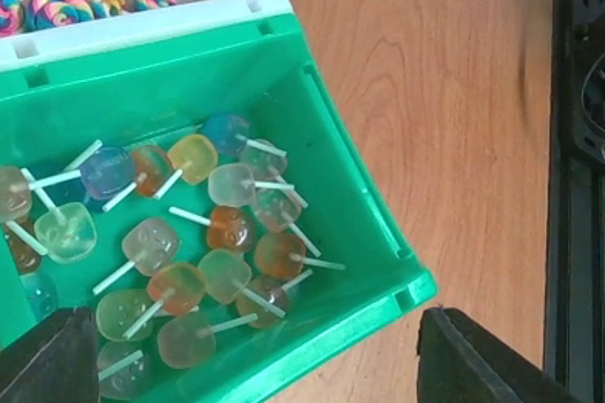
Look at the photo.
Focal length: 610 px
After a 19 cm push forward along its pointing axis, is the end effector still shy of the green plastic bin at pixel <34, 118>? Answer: no
